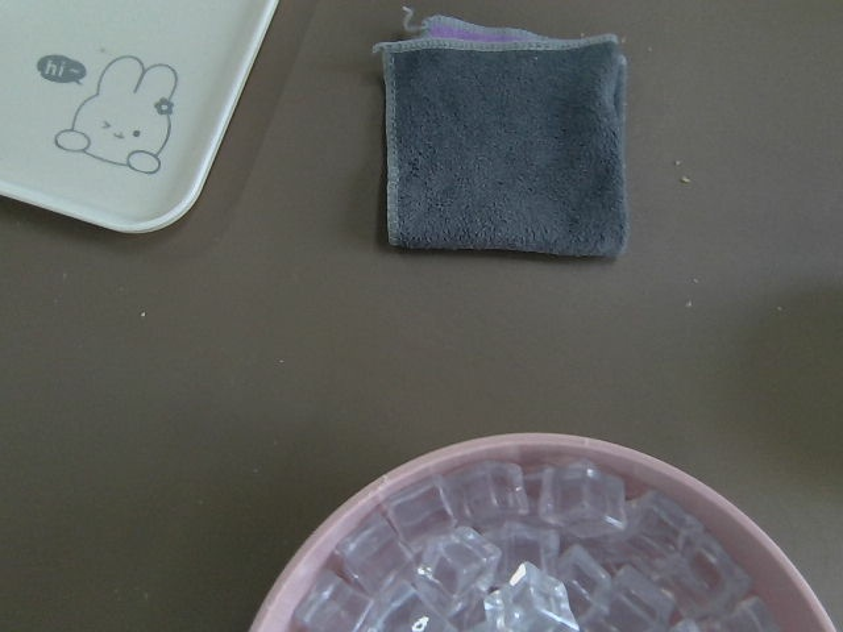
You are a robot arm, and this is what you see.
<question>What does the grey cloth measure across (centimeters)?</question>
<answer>12.1 centimeters</answer>
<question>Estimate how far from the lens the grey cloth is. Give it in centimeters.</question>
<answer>32.2 centimeters</answer>
